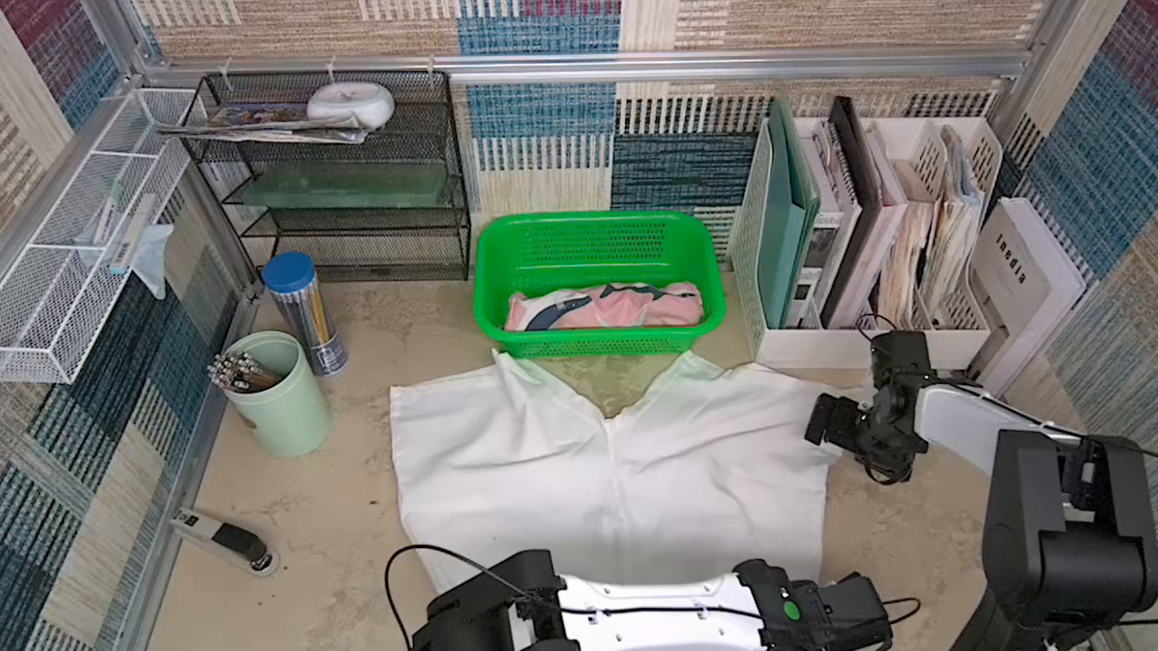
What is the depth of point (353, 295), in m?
1.205
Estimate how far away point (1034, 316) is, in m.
0.936
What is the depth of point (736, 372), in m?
1.067
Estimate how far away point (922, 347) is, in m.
0.812
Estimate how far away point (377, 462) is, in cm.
100.2
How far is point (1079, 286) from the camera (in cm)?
90.0
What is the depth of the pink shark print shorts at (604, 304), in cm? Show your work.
Edge pixels: (507, 309), (702, 300)
Physical size ≈ 29.7 cm
Size in the image = sqrt((702 - 507)^2 + (309 - 300)^2) = 195 px
Focal length ≈ 710 px
Depth = focal length * physical size / size in the image = 710 * 29.7 / 195 = 108.1 cm
